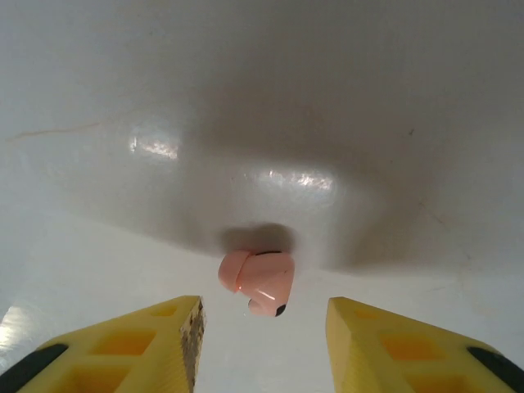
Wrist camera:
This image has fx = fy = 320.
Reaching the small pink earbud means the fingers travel 0.1 cm left, 1.3 cm up and 0.0 cm forward.
